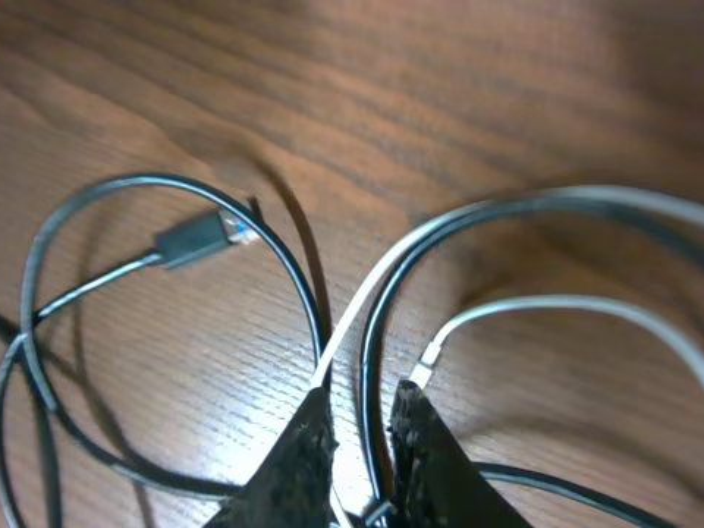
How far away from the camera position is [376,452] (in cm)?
16.4

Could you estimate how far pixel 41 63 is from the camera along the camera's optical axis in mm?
209

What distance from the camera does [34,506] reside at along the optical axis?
0.646 feet

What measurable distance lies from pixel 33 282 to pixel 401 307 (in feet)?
0.504

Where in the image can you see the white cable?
(577, 302)

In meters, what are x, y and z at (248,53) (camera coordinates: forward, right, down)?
(0.187, -0.041, -0.083)

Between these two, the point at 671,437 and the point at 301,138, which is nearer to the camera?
the point at 671,437

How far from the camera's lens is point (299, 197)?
0.179 m

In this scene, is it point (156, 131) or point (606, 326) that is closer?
point (606, 326)

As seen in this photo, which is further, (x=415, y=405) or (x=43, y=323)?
(x=43, y=323)

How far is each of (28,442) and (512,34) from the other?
0.250m

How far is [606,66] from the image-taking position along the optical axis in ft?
0.516

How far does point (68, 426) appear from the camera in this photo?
0.633 ft

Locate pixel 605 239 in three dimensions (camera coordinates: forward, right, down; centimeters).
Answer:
(15.4, 8.3, -0.8)

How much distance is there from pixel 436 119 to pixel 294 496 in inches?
5.58

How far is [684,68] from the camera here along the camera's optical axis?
15.2 centimetres

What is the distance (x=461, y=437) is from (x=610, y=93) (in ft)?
0.412

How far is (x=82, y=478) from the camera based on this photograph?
19.2 centimetres
